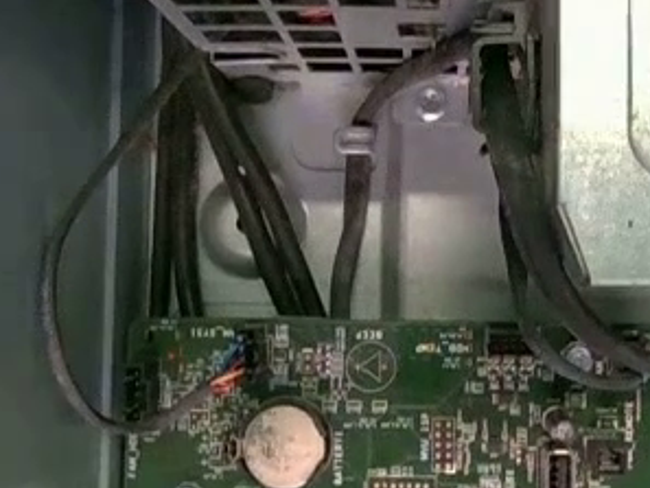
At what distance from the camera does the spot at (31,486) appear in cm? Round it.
18 centimeters
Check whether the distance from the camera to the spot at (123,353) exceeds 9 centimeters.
Yep
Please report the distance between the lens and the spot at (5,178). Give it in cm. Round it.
17 centimeters
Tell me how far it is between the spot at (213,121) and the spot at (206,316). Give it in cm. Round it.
5 centimeters
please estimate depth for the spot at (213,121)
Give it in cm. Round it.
23 centimeters
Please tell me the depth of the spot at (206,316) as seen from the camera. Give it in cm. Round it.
24 centimeters
